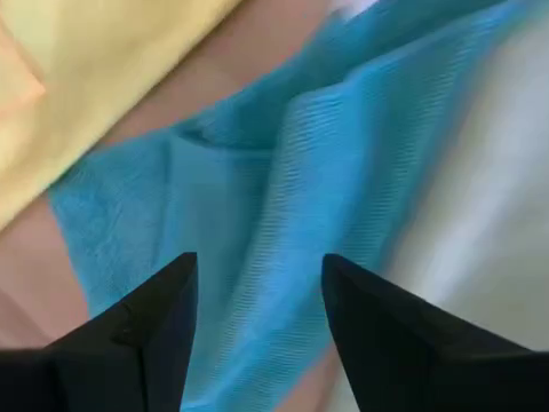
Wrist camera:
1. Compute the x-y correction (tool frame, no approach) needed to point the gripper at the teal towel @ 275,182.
Adjust 0.7 cm right and 0.8 cm up.
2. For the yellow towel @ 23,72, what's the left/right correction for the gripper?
Approximately 13.0 cm left.
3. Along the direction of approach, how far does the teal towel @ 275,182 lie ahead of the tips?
6.0 cm from the fingertips.
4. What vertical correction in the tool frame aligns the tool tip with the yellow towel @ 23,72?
Moving 5.3 cm up aligns it.
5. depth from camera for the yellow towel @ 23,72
The camera is 20.9 cm from the yellow towel @ 23,72.
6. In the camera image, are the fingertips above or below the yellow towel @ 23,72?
The fingertips appear below the yellow towel @ 23,72 in the camera image.
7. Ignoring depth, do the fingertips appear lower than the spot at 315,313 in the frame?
No.
